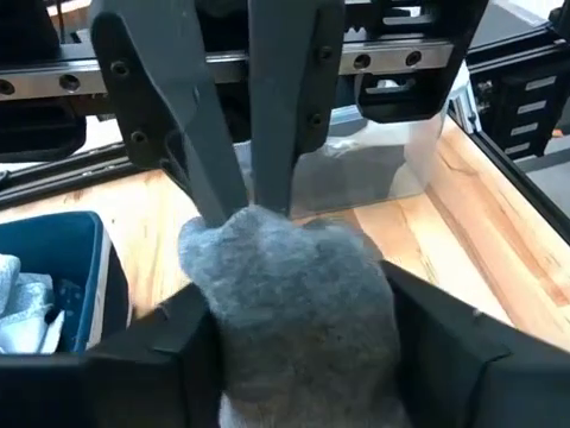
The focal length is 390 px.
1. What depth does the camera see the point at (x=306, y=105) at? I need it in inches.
5.3 inches.
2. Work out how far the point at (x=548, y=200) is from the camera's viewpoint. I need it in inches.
17.2 inches.
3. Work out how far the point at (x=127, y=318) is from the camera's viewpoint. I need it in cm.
38.3 centimetres.
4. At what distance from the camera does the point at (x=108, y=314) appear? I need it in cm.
31.6 centimetres.
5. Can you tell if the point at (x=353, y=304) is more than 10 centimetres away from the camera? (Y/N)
N.
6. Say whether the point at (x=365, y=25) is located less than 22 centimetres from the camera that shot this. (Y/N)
Y.
